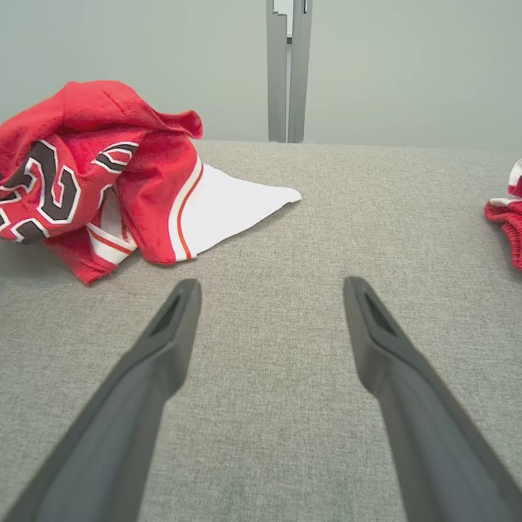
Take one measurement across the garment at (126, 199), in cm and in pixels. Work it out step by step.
True size: about 14.3 cm
Edges: (87, 284), (168, 113)
Apparent size = sqrt((168 - 87)^2 + (284 - 113)^2) = 189 px
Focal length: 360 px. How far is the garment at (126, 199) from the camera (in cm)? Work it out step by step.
Distance from the camera = focal length * true size / apparent size = 360 * 14.3 / 189 = 27.2 cm
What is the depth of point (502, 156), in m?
0.431
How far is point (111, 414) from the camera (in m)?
0.065
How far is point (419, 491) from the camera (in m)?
0.061
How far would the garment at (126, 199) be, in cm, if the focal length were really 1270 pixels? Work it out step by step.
Distance from the camera = focal length * true size / apparent size = 1270 * 14.3 / 189 = 96.1 cm
